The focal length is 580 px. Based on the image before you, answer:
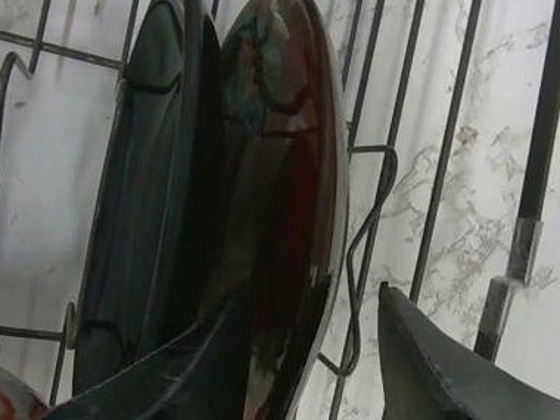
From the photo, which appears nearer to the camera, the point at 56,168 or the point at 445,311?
the point at 56,168

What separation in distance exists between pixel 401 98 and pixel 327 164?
188 millimetres

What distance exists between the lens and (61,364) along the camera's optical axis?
0.251 metres

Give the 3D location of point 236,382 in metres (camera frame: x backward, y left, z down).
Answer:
(-0.117, 0.009, 0.035)

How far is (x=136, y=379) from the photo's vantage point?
89 millimetres

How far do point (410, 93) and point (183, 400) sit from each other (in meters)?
0.239

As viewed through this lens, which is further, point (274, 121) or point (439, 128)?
point (439, 128)

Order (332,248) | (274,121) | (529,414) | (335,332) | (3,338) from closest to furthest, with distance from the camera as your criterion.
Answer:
(529,414) → (332,248) → (274,121) → (3,338) → (335,332)

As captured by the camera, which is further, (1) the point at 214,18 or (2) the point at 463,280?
(2) the point at 463,280

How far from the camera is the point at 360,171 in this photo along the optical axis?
28.4 centimetres

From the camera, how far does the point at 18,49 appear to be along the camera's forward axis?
238 millimetres

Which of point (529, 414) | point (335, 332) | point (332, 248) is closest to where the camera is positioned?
point (529, 414)

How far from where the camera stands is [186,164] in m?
0.115

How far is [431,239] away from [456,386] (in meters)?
0.222

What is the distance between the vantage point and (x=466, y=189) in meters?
0.301

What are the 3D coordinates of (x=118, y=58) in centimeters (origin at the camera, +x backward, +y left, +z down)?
(-24.8, 6.7, -6.4)

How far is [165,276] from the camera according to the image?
0.370 ft

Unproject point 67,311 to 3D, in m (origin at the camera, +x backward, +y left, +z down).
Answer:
(-0.249, 0.090, 0.043)

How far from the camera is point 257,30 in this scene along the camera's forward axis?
0.500ft

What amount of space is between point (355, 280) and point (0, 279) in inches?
6.25

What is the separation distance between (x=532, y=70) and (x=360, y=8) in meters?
0.107

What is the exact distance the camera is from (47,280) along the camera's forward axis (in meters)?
0.248
